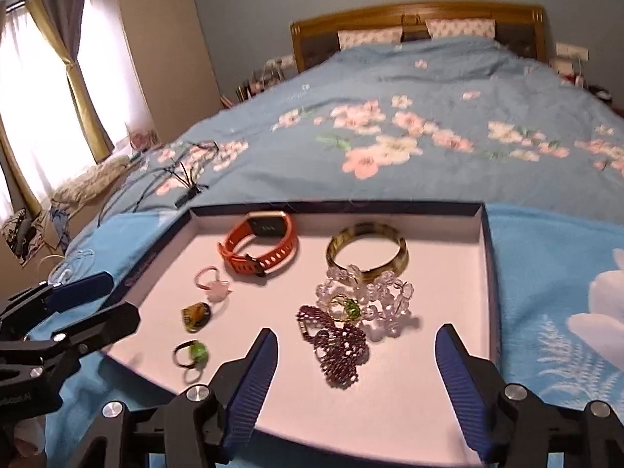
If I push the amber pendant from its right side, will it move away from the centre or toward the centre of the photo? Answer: away from the centre
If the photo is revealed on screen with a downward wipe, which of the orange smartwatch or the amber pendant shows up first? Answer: the orange smartwatch
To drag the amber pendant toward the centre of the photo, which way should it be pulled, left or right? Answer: right
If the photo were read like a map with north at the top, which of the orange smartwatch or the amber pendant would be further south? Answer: the amber pendant
